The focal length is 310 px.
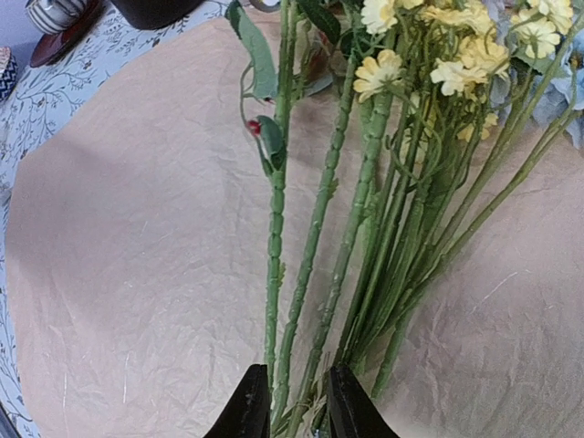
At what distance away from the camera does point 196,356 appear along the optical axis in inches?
5.69

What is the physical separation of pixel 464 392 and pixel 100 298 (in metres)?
0.211

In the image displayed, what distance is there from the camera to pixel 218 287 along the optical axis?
15.2 cm

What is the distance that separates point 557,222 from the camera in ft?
0.374

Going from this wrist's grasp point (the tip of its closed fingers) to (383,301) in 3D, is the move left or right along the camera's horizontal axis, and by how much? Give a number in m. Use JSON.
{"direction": "right", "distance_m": 0.035}

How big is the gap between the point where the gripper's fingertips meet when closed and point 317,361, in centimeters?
4.0

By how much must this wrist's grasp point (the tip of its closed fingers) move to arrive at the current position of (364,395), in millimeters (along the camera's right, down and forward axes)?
(16, -8, -26)

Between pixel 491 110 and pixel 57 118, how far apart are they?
0.367 meters

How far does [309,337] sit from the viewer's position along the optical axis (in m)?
0.134

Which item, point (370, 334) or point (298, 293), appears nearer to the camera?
point (370, 334)

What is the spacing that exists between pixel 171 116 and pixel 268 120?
0.101m

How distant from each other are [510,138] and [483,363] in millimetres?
102

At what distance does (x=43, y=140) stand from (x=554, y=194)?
0.422 m

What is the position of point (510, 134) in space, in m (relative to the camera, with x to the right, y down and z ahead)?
(0.098, -0.037, 0.114)

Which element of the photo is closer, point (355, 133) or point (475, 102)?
point (475, 102)

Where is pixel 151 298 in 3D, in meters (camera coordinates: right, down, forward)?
(-0.080, 0.046, 0.160)

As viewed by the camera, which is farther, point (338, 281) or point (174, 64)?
point (174, 64)

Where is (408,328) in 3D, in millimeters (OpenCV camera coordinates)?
(50, 48, 123)

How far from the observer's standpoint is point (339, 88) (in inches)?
6.20

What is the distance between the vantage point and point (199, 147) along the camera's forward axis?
178 mm

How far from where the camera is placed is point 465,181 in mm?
126

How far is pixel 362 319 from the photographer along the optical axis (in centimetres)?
11.9

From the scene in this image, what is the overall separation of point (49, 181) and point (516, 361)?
0.358m

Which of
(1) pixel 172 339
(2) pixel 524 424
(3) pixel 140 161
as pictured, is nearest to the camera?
(2) pixel 524 424

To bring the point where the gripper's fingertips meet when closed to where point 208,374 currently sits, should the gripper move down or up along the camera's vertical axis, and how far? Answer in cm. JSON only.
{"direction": "down", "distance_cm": 2.8}

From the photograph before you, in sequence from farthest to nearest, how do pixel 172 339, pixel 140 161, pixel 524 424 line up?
pixel 140 161 > pixel 172 339 > pixel 524 424

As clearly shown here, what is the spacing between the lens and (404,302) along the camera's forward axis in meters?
0.118
